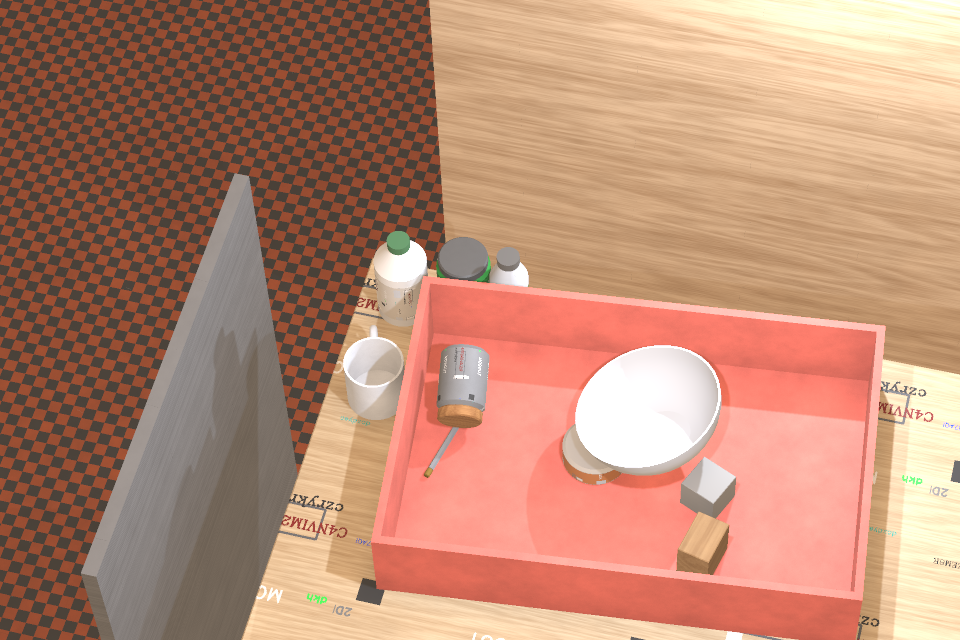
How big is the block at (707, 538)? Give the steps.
Real span ≈ 7.2 cm
Opposite edges: (691, 571), (717, 519)
Span in the image = √((717 - 691)² + (571 - 519)²) = 58 px
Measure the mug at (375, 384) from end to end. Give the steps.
Real span ≈ 12.0 cm
Opposite edges: (370, 327), (379, 419)
Span in the image = √((379 - 370)² + (419 - 327)²) = 92 px
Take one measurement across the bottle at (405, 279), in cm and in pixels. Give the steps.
Real span ≈ 6.2 cm
Opposite edges: (375, 279), (422, 279)
Span in the image = 422 - 375 = 47 px
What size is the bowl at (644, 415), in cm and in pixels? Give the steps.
Real span ≈ 18.6 cm
Opposite edges: (599, 461), (702, 358)
Span in the image = √((702 - 599)² + (461 - 358)²) = 146 px
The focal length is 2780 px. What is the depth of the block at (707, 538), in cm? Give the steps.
Distance = focal length × real span / span in the image = 2780 × 7.2 / 58 = 345.1 cm
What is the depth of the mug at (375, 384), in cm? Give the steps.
Distance = focal length × real span / span in the image = 2780 × 12.0 / 92 = 362.6 cm
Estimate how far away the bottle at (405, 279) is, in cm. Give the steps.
Distance = focal length × real span / span in the image = 2780 × 6.2 / 47 = 366.7 cm
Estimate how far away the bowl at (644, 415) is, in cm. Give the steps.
Distance = focal length × real span / span in the image = 2780 × 18.6 / 146 = 354.2 cm
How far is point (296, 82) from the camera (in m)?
4.99
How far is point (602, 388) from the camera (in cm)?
358.0
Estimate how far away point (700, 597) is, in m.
3.40
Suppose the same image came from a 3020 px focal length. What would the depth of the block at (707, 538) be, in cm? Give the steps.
Distance = focal length × real span / span in the image = 3020 × 7.2 / 58 = 374.9 cm
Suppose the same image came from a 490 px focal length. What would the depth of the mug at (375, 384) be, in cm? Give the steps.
Distance = focal length × real span / span in the image = 490 × 12.0 / 92 = 63.9 cm
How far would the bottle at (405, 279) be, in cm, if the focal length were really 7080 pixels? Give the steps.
Distance = focal length × real span / span in the image = 7080 × 6.2 / 47 = 934.0 cm
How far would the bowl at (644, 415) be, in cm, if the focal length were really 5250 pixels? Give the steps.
Distance = focal length × real span / span in the image = 5250 × 18.6 / 146 = 668.8 cm
